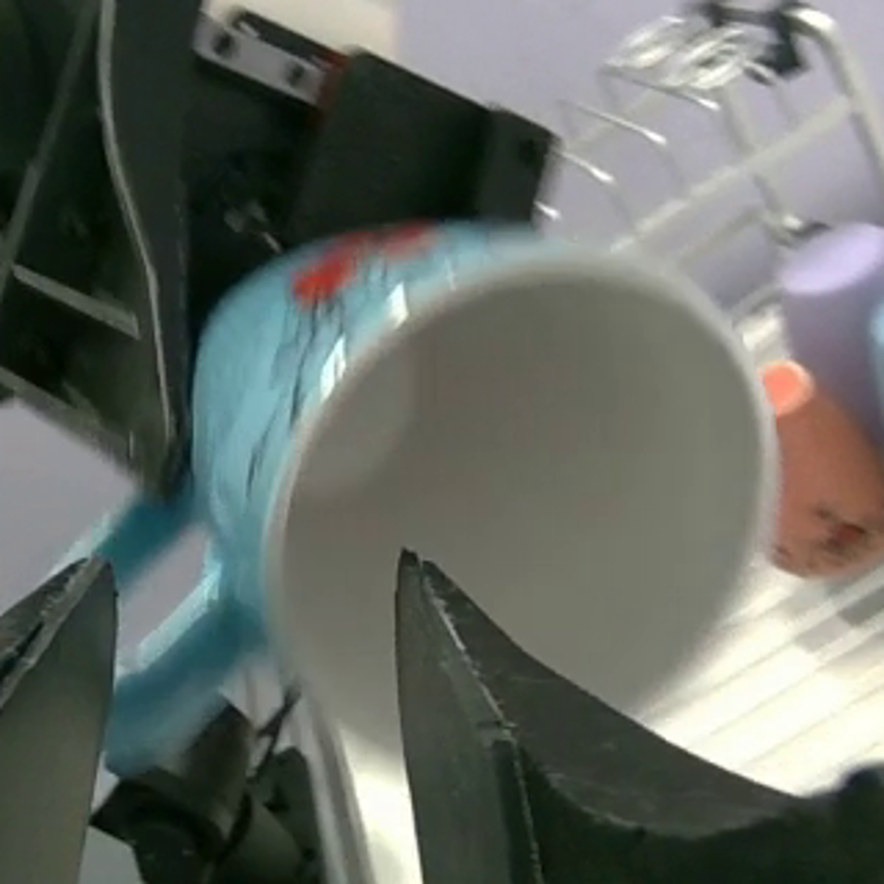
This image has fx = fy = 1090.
Q1. If you tore the picture into two strips with a vertical tear separating the salmon-pink cup from the light blue handled mug, which strip would the salmon-pink cup be on, the left or right strip?
A1. right

Q2. From the camera's view, does the salmon-pink cup add to the count of things on the gripper's right side?
A2. yes

Q3. Is the gripper's horizontal pixel coordinate larger or smaller than the light blue handled mug's, when x is measured from the right edge of the camera image?
A3. larger

